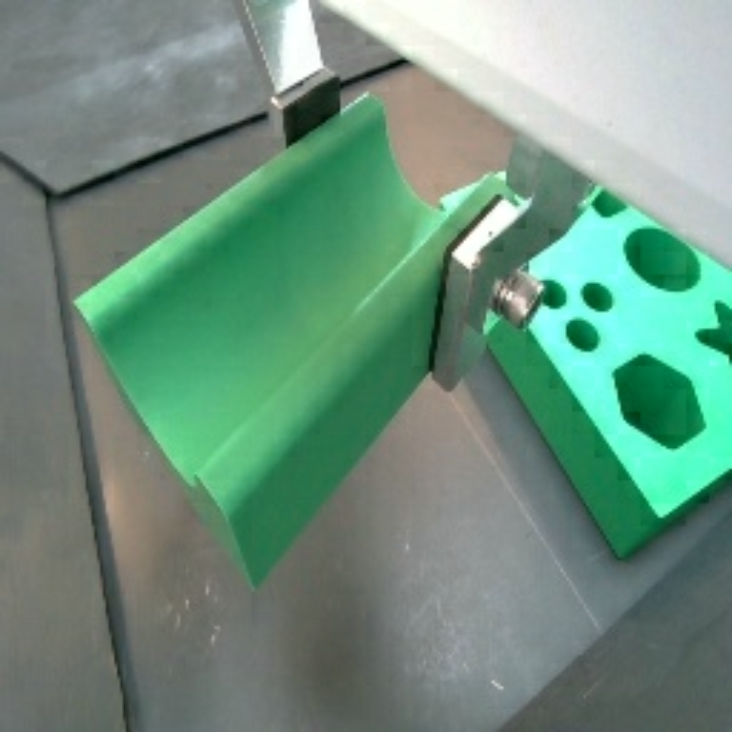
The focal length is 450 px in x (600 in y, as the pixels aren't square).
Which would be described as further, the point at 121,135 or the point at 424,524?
the point at 121,135

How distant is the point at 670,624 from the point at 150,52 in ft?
1.90

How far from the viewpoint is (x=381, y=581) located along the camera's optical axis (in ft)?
0.90

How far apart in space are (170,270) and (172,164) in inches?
16.51

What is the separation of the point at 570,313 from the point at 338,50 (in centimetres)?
39.0

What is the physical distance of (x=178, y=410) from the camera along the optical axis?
11.5 centimetres

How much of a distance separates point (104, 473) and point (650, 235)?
0.43 meters

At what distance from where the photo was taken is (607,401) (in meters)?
0.27

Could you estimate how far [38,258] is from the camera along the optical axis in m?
0.40

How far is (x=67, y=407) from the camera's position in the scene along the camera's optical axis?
32.4 cm

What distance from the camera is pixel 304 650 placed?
0.841 feet

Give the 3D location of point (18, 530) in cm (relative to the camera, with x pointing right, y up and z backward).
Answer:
(-19.5, -7.1, -25.5)

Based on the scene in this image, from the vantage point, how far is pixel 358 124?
0.15 m

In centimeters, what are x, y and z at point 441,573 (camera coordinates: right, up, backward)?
(5.2, -9.6, -27.5)

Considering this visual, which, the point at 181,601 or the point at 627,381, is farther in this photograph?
the point at 627,381

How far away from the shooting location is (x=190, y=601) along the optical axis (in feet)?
0.89

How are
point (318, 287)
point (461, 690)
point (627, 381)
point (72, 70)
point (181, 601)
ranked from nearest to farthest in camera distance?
point (318, 287), point (461, 690), point (181, 601), point (627, 381), point (72, 70)

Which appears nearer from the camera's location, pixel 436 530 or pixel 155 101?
pixel 436 530

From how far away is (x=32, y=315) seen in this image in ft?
1.16

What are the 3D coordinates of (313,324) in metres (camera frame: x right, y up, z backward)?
(-0.013, 0.009, -0.132)

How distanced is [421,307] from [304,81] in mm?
73

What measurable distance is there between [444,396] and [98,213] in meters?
0.37

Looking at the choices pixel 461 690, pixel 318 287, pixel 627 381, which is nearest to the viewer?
pixel 318 287
